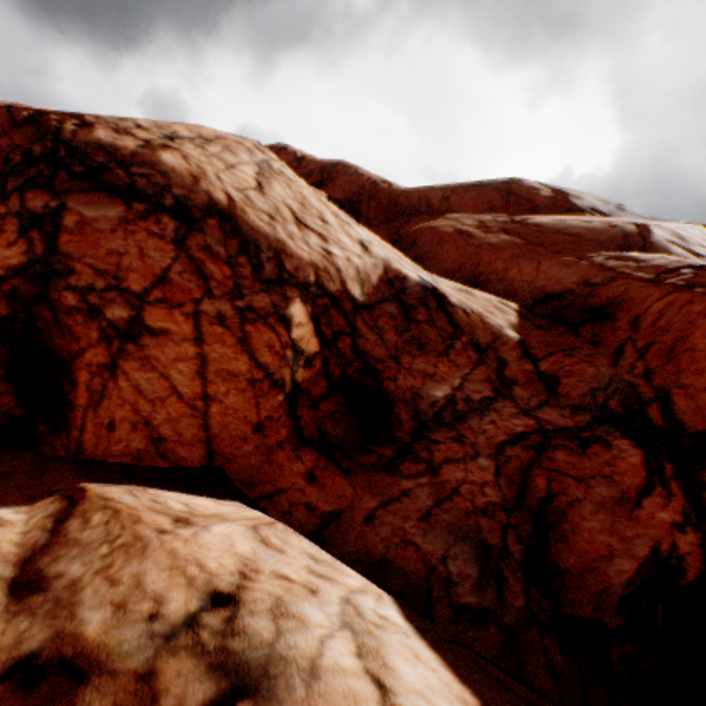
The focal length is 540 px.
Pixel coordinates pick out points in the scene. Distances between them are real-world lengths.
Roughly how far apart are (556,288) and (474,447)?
5.82m

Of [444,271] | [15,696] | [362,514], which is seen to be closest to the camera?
[15,696]

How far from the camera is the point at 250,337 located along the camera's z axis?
26.6ft

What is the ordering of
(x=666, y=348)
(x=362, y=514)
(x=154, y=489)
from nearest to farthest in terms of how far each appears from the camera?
(x=154, y=489) → (x=362, y=514) → (x=666, y=348)

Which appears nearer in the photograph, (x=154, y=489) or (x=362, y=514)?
(x=154, y=489)

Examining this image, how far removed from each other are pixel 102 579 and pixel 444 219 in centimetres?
1638

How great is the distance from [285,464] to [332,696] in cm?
462

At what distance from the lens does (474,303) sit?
11.9 metres

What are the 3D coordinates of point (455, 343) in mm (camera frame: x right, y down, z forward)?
(1868, -141, 10496)

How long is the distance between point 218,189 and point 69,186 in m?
2.32

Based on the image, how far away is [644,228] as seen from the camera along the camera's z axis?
52.7ft

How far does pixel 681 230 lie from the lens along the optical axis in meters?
16.9

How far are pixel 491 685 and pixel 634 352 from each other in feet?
26.2

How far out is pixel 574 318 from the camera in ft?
41.3

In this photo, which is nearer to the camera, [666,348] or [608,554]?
[608,554]

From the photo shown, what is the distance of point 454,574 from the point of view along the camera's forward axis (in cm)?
821

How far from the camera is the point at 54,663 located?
12.7 feet

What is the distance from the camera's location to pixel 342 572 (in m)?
5.81

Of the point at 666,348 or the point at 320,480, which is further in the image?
the point at 666,348

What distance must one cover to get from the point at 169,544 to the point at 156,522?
1.92ft

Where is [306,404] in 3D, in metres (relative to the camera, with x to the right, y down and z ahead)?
(-0.81, 0.87, 8.90)

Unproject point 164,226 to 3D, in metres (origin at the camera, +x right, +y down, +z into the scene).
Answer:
(-2.98, -1.97, 8.23)

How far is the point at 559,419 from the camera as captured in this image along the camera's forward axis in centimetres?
1034
